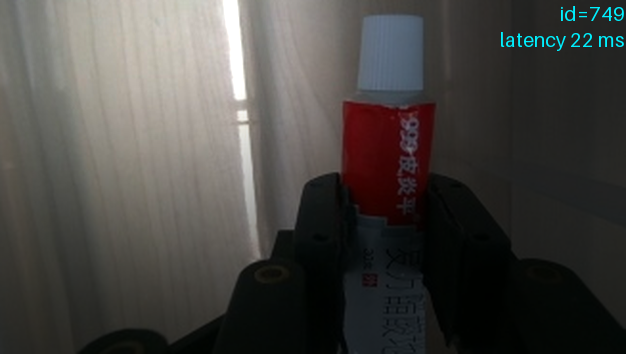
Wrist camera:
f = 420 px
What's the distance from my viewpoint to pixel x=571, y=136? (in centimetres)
15.4 cm
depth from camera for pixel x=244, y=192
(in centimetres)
16.1 cm
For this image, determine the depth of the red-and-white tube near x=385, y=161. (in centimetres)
9.4 cm
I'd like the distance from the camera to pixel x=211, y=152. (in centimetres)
15.9 cm
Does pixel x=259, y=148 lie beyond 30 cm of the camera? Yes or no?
no
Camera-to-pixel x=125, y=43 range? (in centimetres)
15.3 cm
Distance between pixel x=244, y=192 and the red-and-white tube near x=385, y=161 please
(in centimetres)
8.0 cm
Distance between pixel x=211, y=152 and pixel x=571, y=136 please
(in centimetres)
13.8 cm
